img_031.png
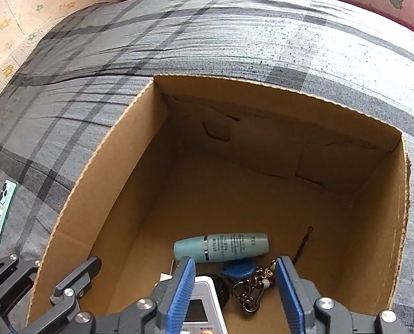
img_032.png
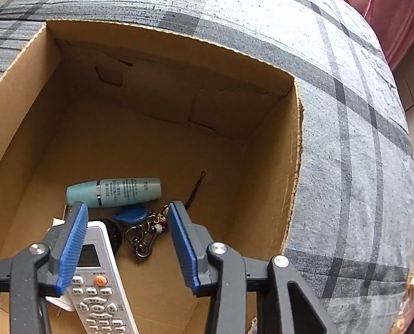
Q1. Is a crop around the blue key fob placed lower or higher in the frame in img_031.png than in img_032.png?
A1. lower

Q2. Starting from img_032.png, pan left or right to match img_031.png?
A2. left

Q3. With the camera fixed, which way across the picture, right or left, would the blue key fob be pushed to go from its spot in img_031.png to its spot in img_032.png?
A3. left

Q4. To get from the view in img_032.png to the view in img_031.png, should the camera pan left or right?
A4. left

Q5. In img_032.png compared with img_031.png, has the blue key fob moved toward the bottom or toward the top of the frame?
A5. toward the top

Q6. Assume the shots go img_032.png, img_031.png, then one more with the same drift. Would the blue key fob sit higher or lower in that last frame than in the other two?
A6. lower

